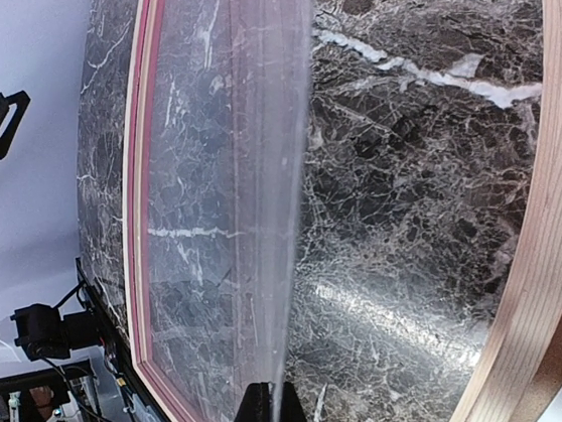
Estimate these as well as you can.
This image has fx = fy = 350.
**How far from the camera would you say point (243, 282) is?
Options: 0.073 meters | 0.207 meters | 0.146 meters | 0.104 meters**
0.207 meters

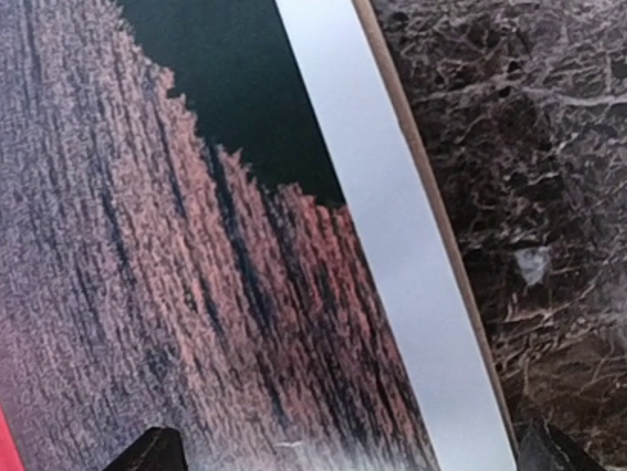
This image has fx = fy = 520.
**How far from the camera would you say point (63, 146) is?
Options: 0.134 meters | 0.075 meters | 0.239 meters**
0.134 meters

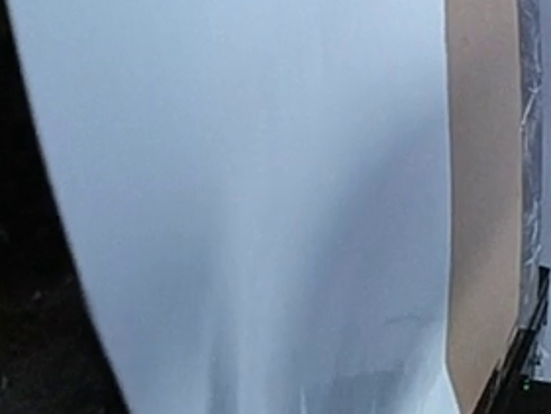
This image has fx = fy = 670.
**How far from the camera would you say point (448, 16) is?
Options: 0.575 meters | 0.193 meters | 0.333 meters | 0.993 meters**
0.333 meters

